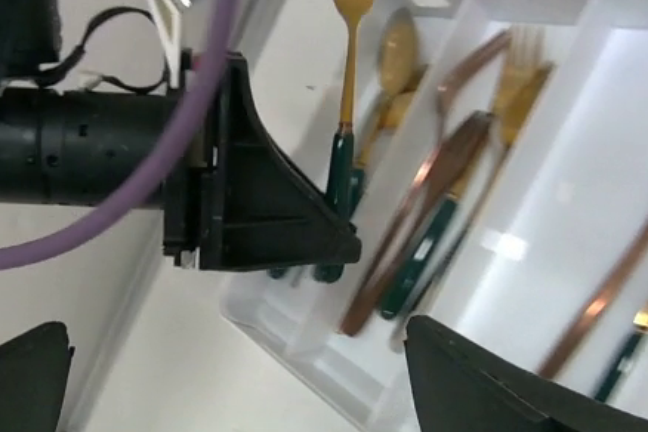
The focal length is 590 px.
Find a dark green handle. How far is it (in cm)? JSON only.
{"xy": [413, 267], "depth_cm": 35.8}
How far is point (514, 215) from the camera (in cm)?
32.7
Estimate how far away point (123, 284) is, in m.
0.731
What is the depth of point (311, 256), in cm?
30.3
